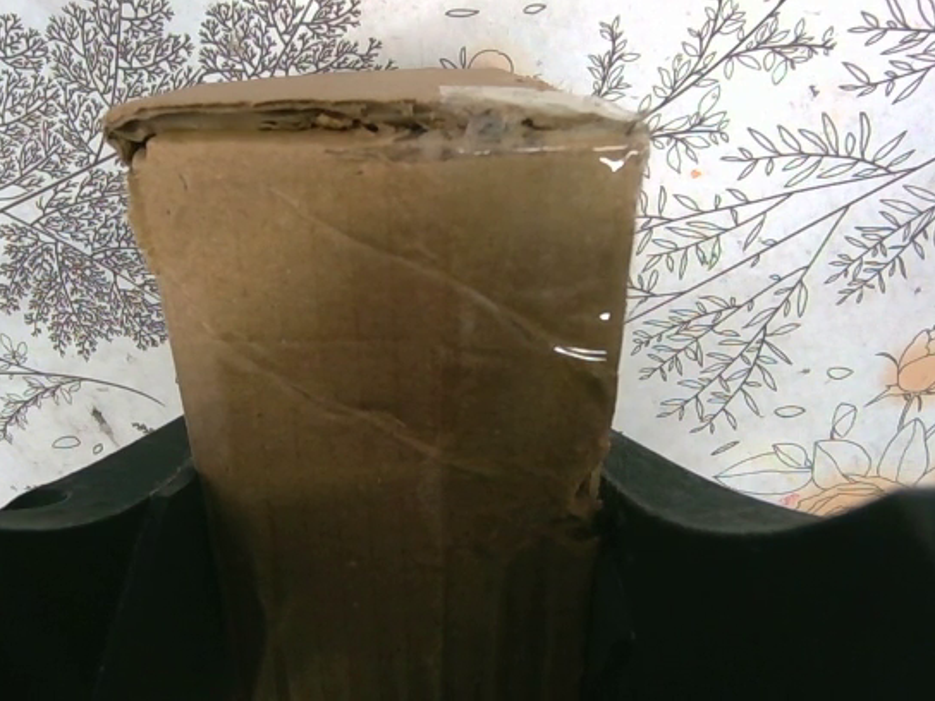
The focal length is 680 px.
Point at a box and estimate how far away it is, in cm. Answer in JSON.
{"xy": [387, 253], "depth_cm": 7.0}
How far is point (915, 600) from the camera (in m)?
0.033
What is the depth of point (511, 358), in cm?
7.5
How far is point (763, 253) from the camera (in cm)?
16.2
